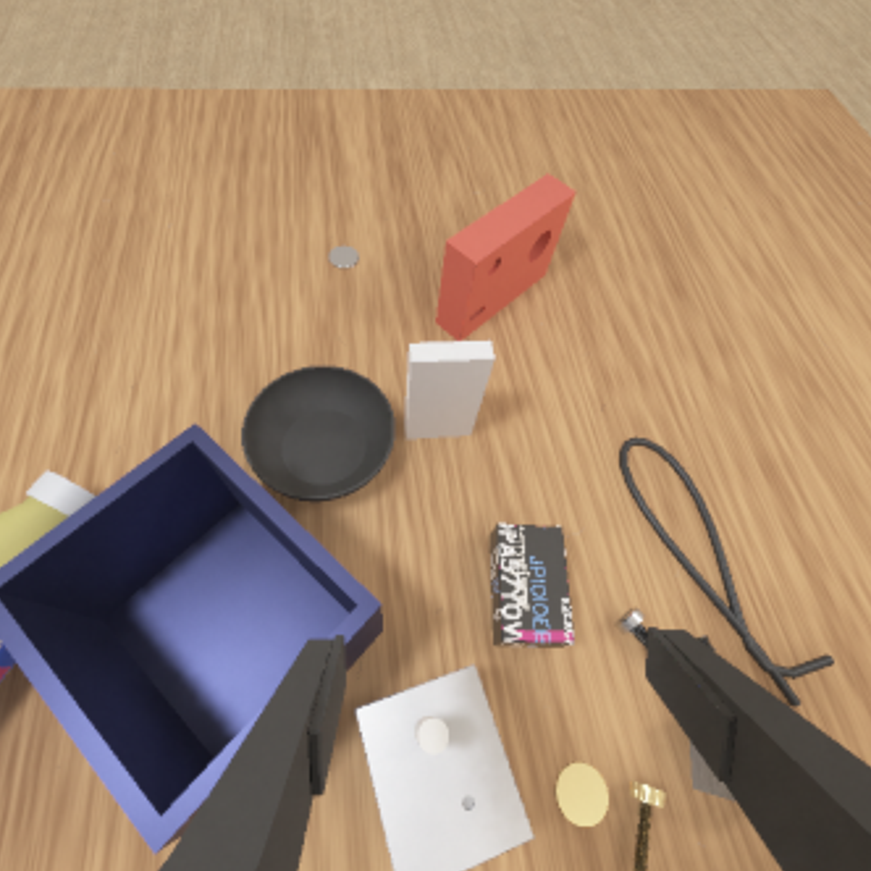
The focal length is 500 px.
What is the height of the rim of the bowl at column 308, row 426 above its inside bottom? 2.3 cm.
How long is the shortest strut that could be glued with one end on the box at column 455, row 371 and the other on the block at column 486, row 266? 6.1 cm.
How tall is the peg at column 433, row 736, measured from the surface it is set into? 2.8 cm.
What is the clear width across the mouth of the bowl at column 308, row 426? 8.1 cm.
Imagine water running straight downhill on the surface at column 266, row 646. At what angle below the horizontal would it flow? 0°.
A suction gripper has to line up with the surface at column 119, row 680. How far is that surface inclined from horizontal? 90°.
